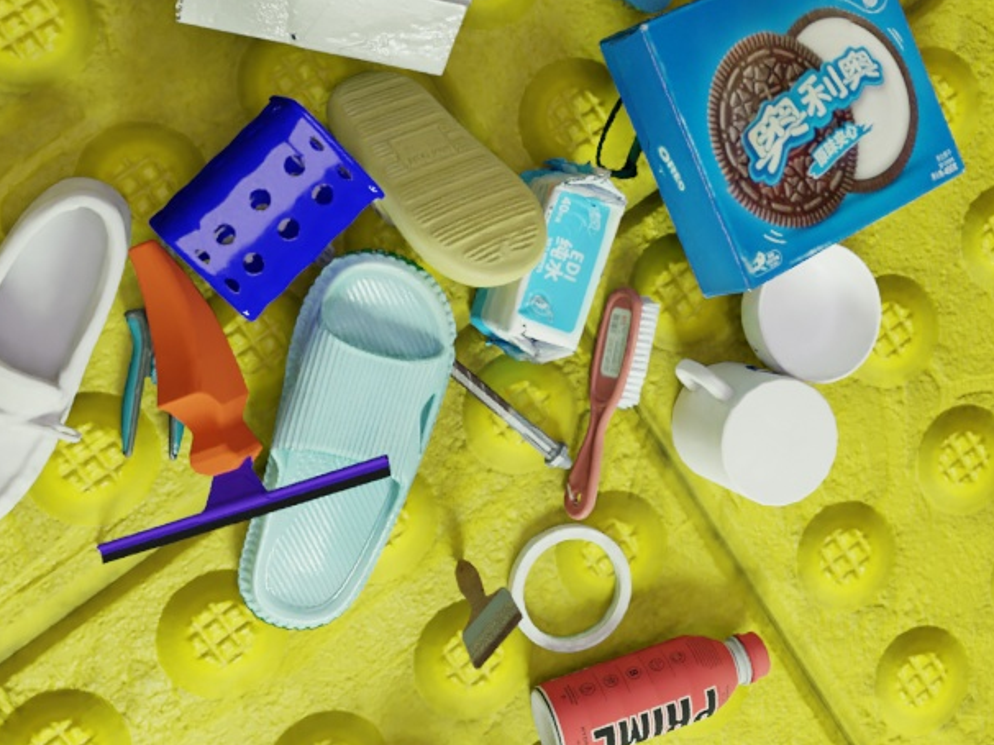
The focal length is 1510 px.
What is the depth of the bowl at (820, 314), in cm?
112.8
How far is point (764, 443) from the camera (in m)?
1.052
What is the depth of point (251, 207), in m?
0.892
